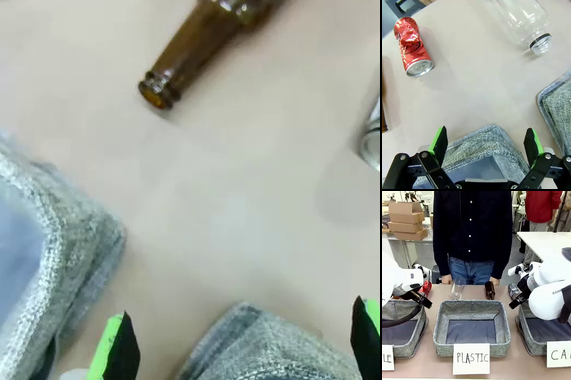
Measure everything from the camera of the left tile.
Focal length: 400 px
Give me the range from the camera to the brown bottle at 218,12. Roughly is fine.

Around 237 mm.

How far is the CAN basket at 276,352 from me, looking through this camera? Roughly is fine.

Around 150 mm.

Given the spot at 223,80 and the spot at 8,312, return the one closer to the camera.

The spot at 8,312.

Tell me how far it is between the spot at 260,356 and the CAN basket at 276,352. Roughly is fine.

Around 10 mm.

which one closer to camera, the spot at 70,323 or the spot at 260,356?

The spot at 260,356.

